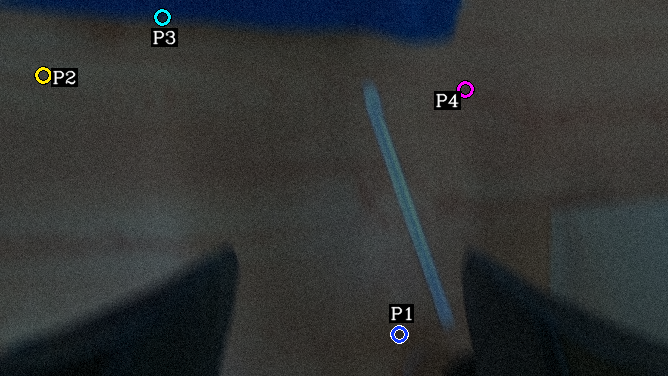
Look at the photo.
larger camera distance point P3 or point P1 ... point P1
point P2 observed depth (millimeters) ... 372
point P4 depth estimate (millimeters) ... 469
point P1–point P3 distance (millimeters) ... 321
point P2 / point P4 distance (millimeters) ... 373
